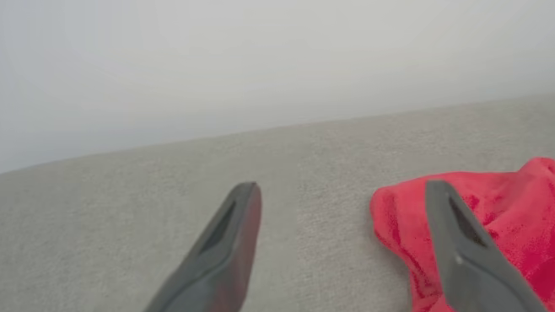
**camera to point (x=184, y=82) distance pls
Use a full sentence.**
Relative to the camera, point (x=184, y=82) sits at a depth of 56.2 centimeters.

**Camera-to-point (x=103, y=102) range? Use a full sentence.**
Point (x=103, y=102) lies at roughly 56.1 centimeters from the camera.

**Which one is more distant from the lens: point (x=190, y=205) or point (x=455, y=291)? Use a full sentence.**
Looking at point (x=190, y=205) and point (x=455, y=291), the one further back is point (x=190, y=205).

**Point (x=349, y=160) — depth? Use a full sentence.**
From where the picture was taken, point (x=349, y=160) is about 42.4 centimeters away.

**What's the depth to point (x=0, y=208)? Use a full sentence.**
The photo places point (x=0, y=208) at a depth of 44.3 centimeters.

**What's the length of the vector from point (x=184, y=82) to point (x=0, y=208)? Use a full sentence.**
From point (x=184, y=82) to point (x=0, y=208) it is 23.7 centimeters.

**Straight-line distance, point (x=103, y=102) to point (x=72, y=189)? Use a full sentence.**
Measured in 3D, the distance from point (x=103, y=102) to point (x=72, y=189) is 15.3 centimeters.

